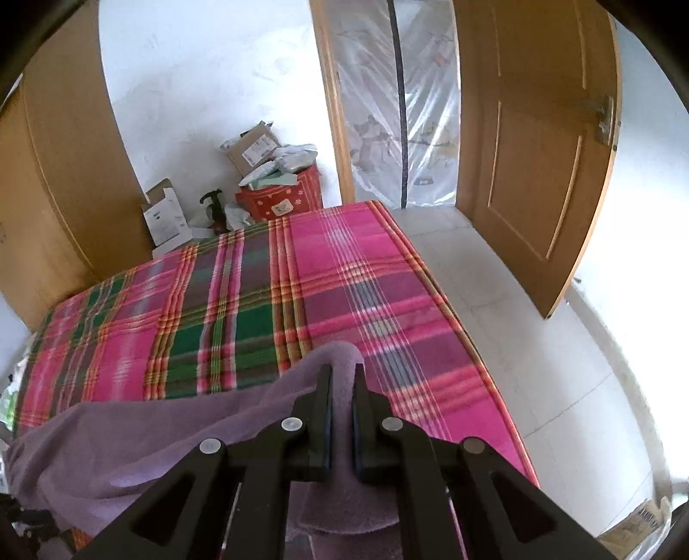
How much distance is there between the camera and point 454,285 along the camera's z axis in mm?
1176

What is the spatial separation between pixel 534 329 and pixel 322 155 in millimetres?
1223

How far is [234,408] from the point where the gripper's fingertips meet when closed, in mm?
93

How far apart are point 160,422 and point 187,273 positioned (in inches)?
8.30

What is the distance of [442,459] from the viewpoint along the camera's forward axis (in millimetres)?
67

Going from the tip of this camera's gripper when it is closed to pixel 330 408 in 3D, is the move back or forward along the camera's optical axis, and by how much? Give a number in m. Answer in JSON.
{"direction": "back", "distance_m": 0.038}

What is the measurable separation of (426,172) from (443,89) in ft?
1.928

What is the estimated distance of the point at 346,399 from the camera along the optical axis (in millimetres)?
99

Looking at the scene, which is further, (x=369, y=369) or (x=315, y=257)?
(x=315, y=257)

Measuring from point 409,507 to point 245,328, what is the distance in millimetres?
210

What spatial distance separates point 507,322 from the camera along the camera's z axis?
0.989 meters

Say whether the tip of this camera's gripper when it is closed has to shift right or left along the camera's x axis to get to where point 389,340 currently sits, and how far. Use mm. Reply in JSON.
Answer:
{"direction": "right", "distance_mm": 35}

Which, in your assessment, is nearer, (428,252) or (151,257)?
(151,257)

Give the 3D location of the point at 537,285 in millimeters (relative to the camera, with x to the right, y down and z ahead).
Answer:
(915, -83, 996)

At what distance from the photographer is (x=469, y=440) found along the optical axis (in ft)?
0.225

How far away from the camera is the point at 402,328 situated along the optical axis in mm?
209

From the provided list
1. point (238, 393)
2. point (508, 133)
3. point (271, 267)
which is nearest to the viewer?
point (238, 393)

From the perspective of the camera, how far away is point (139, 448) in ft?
0.453

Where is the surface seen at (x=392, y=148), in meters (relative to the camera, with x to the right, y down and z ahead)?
(0.298, -0.914, 1.361)

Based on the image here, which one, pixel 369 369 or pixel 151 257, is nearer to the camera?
pixel 369 369

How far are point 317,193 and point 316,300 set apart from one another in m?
0.872

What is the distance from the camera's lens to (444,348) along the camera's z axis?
19.2 centimetres

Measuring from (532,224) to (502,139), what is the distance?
1.497ft

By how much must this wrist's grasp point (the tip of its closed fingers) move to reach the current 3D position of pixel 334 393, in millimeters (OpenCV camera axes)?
(-4, -1, -29)

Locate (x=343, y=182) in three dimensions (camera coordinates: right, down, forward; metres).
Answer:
(0.005, -0.582, 1.182)

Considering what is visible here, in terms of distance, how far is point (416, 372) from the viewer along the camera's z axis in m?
0.182

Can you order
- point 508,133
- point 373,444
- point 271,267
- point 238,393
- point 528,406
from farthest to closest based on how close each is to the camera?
point 508,133 > point 528,406 > point 271,267 > point 238,393 > point 373,444
